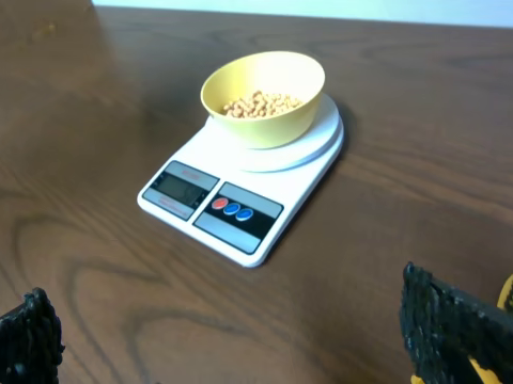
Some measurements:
The arm brings its fingertips to the pale yellow bowl near 274,73 by translating the gripper 0.060 m to the right, 0.031 m up and 0.325 m forward.
Along where the gripper points, the separation between its tips and the scale near 228,191 is 0.232 m.
